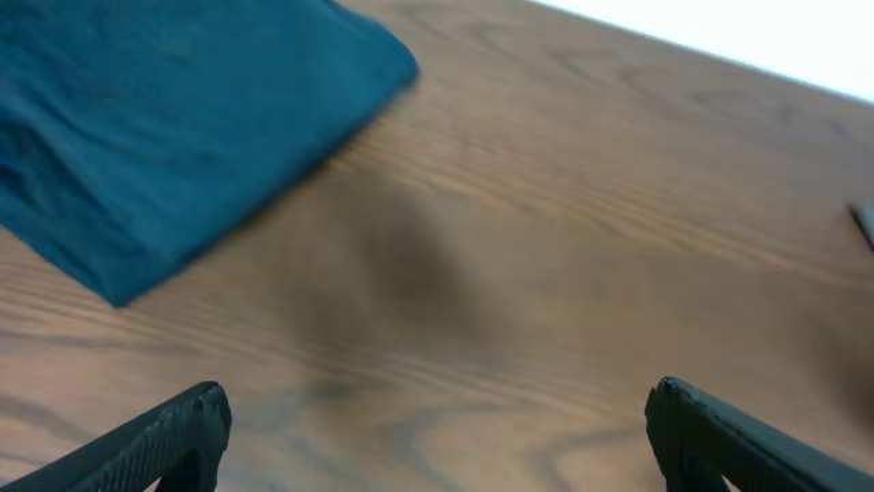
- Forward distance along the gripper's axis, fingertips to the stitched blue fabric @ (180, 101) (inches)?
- around 10.0 inches
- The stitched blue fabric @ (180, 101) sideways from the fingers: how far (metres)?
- left 0.184 metres
